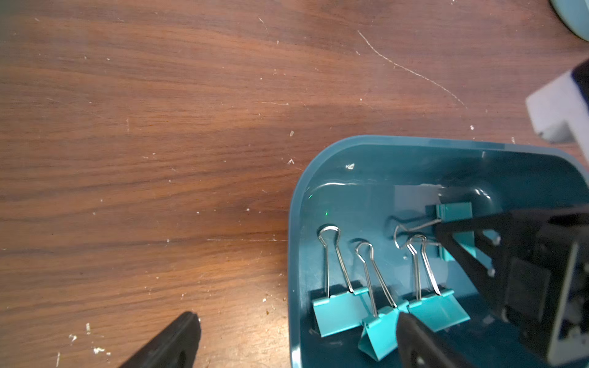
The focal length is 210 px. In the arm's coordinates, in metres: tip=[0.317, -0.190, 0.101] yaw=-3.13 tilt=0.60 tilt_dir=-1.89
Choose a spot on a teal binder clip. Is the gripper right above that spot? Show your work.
Teal binder clip: pixel (340, 309)
Going straight down, the gripper lands at: (273, 269)
Error right in the picture ≈ 0.055 m
Error up in the picture ≈ -0.031 m
Picture right, in the arm's axes = (cos(yaw), sin(yaw)) = (cos(-3.13), sin(-3.13)) = (-1.000, -0.012)
Picture up, in the arm's axes = (-sin(yaw), cos(yaw)) = (0.012, -1.000)
Move = error right × picture right + error up × picture up = 0.055 × (-1.000, -0.012) + (-0.031) × (0.012, -1.000) = (-0.055, 0.030) m
New position = tip + move = (0.317, -0.190) + (-0.055, 0.030) = (0.262, -0.160) m
Distance to move = √((-0.055)² + 0.030²) = 0.063 m
Lined up (within 0.02 m)? 0.063 ≥ 0.02, so no
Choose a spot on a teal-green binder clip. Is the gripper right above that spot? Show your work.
Teal-green binder clip: pixel (438, 309)
Going straight down, the gripper lands at: (273, 269)
Error right in the picture ≈ 0.150 m
Error up in the picture ≈ -0.038 m
Picture right, in the arm's axes = (cos(yaw), sin(yaw)) = (cos(-3.13), sin(-3.13)) = (-1.000, -0.012)
Picture up, in the arm's axes = (-sin(yaw), cos(yaw)) = (0.012, -1.000)
Move = error right × picture right + error up × picture up = 0.150 × (-1.000, -0.012) + (-0.038) × (0.012, -1.000) = (-0.150, 0.036) m
New position = tip + move = (0.317, -0.190) + (-0.150, 0.036) = (0.167, -0.154) m
Distance to move = √((-0.150)² + 0.036²) = 0.154 m
Lined up (within 0.02 m)? 0.154 ≥ 0.02, so no
